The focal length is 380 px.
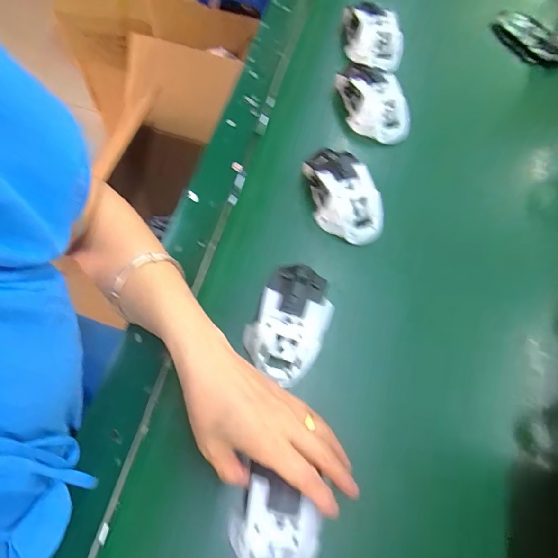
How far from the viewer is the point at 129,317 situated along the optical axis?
1.048 feet

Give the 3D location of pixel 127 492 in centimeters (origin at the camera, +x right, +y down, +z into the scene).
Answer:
(-20.1, 28.3, 46.5)

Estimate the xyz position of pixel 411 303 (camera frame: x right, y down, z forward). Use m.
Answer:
(0.218, 0.044, 0.641)

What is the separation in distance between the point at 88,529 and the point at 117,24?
5.136ft

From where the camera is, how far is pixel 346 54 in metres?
0.515

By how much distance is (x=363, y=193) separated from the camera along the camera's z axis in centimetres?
39.4

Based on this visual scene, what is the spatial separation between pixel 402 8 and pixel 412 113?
0.583 ft

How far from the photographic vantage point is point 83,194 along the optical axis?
0.937 feet

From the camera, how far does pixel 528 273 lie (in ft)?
1.683

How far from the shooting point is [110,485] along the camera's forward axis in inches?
11.25

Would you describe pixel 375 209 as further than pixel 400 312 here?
No

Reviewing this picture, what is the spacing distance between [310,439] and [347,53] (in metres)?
0.478

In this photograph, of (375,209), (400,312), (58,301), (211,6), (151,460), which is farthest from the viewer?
(211,6)

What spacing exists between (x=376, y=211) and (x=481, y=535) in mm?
357

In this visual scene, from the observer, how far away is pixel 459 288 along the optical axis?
57.8 cm

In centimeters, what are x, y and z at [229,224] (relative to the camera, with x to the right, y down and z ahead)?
(-5.4, -5.6, 40.2)

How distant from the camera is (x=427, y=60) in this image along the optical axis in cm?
66.7

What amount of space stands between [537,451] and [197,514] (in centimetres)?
40.6

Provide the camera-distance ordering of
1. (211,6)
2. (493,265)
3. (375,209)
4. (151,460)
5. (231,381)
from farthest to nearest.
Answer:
(211,6) > (493,265) > (151,460) > (375,209) > (231,381)

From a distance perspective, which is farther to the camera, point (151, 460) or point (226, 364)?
point (151, 460)

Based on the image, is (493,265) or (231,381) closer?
(231,381)

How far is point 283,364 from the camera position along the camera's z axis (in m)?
0.334

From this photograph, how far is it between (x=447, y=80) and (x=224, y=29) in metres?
0.704
